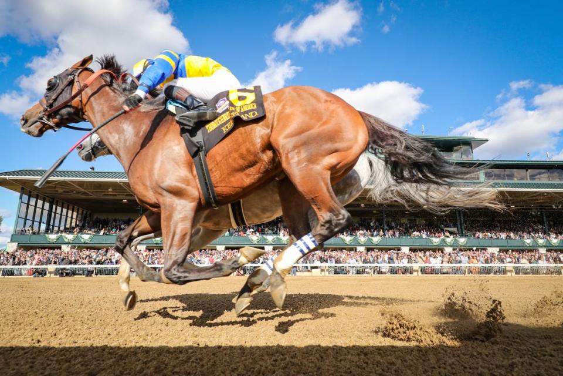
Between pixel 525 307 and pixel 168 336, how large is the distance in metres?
5.60

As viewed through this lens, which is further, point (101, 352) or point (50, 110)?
point (50, 110)

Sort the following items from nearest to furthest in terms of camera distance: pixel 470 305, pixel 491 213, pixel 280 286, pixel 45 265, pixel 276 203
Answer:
pixel 280 286
pixel 276 203
pixel 470 305
pixel 45 265
pixel 491 213

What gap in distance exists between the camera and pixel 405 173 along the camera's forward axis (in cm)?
433

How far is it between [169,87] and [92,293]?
7582 millimetres

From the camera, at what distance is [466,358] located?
266cm

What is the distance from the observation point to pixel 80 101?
181 inches

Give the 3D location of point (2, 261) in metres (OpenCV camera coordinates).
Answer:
(-18.12, 4.73, 22.11)

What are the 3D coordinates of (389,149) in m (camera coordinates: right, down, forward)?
(1.30, -0.46, 4.12)

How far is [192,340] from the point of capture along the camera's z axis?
329 cm

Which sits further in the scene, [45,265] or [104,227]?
[104,227]

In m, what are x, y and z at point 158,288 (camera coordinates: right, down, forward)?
(-3.98, 3.23, 11.00)

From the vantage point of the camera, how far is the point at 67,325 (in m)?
4.03

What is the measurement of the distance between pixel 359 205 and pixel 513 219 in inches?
645

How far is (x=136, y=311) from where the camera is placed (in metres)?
5.27

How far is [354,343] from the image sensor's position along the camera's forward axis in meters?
3.13

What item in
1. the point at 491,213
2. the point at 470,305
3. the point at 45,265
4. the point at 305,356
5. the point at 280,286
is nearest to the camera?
the point at 305,356

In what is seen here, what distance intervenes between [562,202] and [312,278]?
27.4 meters

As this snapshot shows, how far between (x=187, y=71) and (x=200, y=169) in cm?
141

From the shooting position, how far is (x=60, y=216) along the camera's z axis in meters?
37.3

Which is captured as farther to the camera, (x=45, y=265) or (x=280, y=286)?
(x=45, y=265)

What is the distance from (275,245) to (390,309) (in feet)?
83.8

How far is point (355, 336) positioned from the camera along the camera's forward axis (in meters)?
3.41
